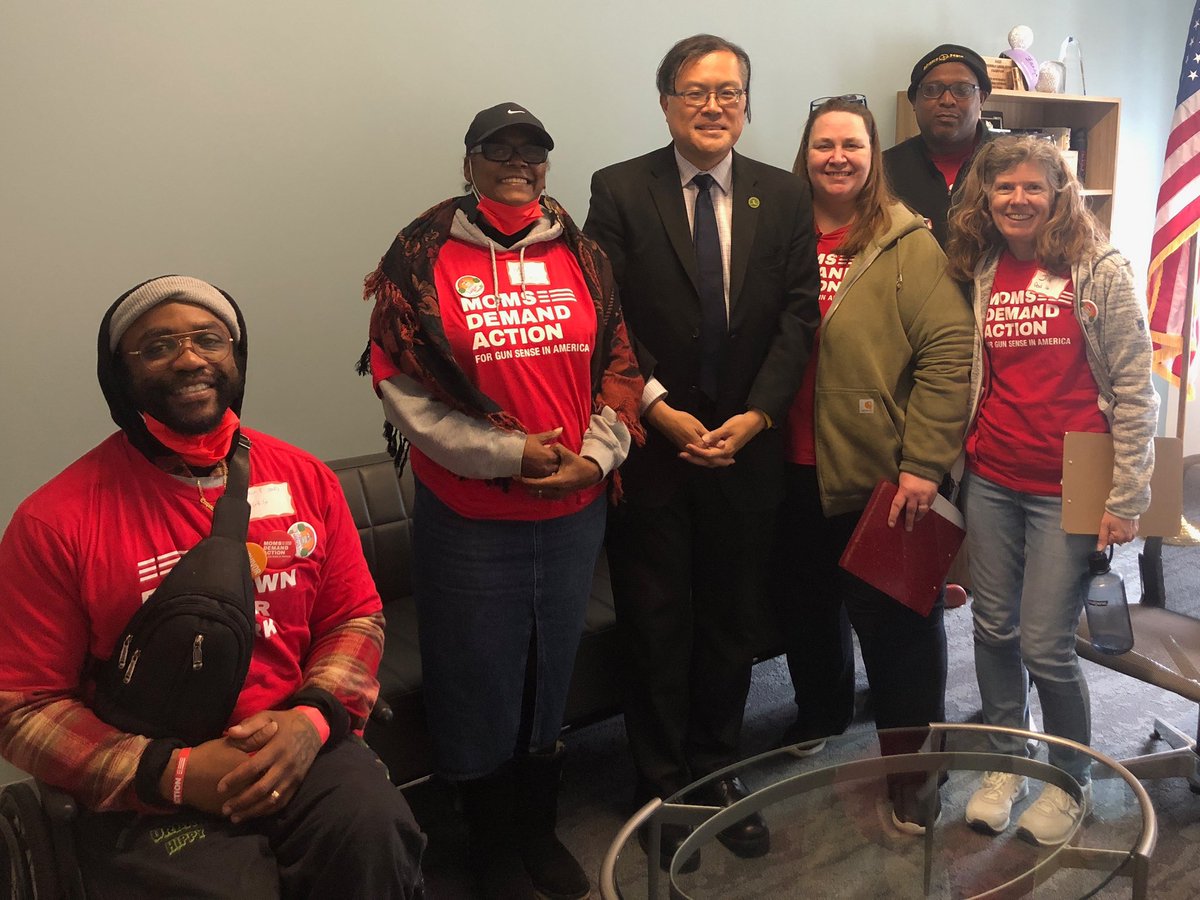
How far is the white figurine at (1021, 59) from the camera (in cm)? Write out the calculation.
Opposite edges: (1019, 24), (1030, 90)
Actual size ≈ 25.9 cm
Size in pixels = √((1030 - 1019)² + (90 - 24)²) = 67 px
Focal length ≈ 930 px
Distance from the camera = focal length × actual size / size in pixels = 930 × 25.9 / 67 = 359.5 cm
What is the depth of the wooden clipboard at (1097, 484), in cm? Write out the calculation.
Opposite edges: (1061, 483), (1182, 483)
Actual size ≈ 23.9 cm
Size in pixels = 1182 - 1061 = 121 px
Distance from the camera = focal length × actual size / size in pixels = 930 × 23.9 / 121 = 183.7 cm
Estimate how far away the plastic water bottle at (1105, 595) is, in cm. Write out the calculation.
Opposite edges: (1097, 550), (1114, 655)
Actual size ≈ 23.9 cm
Size in pixels = √((1114 - 1097)² + (655 - 550)²) = 106 px
Distance from the camera = focal length × actual size / size in pixels = 930 × 23.9 / 106 = 209.7 cm
